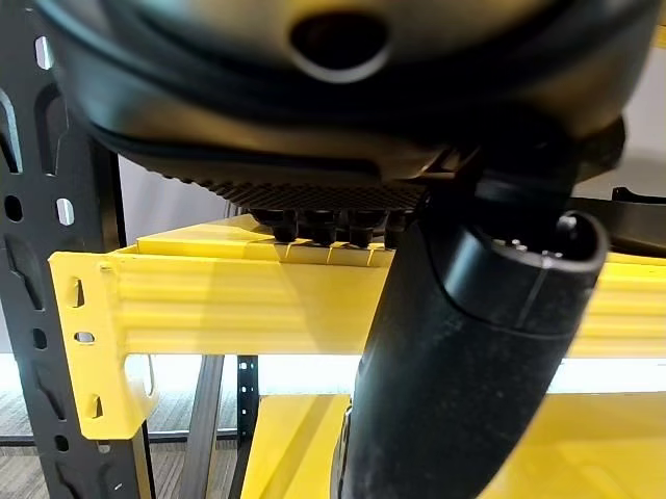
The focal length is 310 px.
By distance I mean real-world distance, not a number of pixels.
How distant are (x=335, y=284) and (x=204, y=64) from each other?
131 mm

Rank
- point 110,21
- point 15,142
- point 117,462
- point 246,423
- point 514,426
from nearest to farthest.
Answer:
point 110,21 → point 514,426 → point 15,142 → point 117,462 → point 246,423

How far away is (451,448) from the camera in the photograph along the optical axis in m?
0.064

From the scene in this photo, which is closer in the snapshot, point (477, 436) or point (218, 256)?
point (477, 436)

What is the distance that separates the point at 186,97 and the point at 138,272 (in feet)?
0.469

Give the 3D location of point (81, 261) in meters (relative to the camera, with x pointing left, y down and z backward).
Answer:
(0.137, -0.001, -0.160)

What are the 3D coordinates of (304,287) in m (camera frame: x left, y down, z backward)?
(0.024, 0.013, -0.169)

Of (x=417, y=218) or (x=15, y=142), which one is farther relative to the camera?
(x=15, y=142)

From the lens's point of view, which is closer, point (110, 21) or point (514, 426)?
point (110, 21)

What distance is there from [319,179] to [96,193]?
15.5 centimetres

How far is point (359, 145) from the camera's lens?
56 millimetres

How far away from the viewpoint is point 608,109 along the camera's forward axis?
2.07 inches

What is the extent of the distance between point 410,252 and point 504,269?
0.019 m

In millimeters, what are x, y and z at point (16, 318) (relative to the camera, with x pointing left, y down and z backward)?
(182, 30, -169)

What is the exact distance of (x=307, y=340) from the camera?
18.3 cm

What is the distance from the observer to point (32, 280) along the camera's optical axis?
0.543 feet

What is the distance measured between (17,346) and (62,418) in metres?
0.055

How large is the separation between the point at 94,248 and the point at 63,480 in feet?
0.579

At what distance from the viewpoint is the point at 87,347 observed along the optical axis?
172mm

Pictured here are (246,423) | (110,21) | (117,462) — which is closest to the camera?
(110,21)

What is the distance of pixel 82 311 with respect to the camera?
16.6cm

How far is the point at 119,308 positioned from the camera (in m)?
0.166

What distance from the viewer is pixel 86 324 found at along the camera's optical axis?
168 mm
